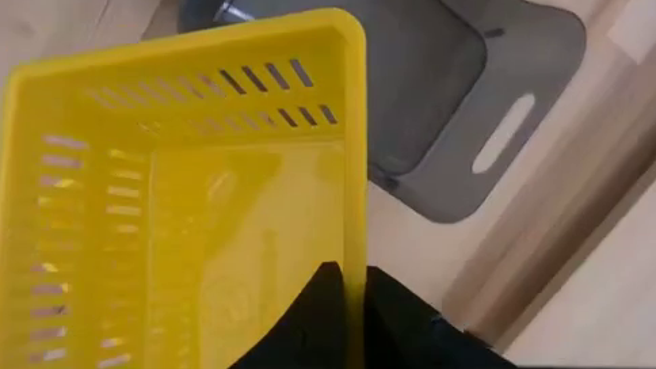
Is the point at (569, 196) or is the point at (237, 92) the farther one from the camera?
The point at (569, 196).
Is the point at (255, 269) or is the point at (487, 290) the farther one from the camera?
The point at (487, 290).
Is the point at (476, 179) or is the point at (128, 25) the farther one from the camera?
The point at (476, 179).
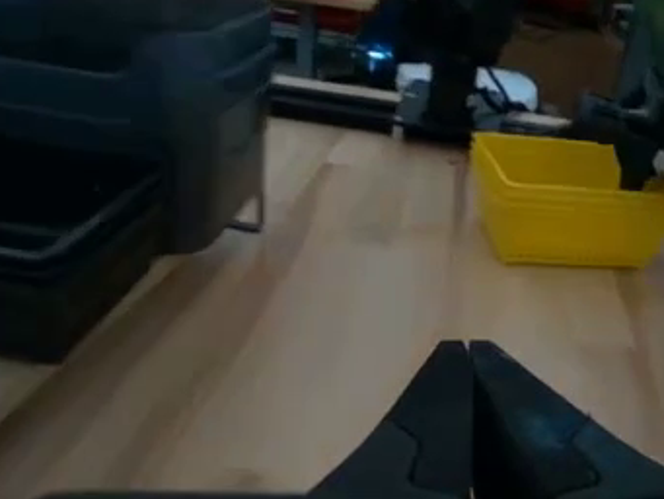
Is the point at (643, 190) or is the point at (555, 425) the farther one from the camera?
The point at (643, 190).
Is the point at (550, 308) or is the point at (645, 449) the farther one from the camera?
The point at (550, 308).
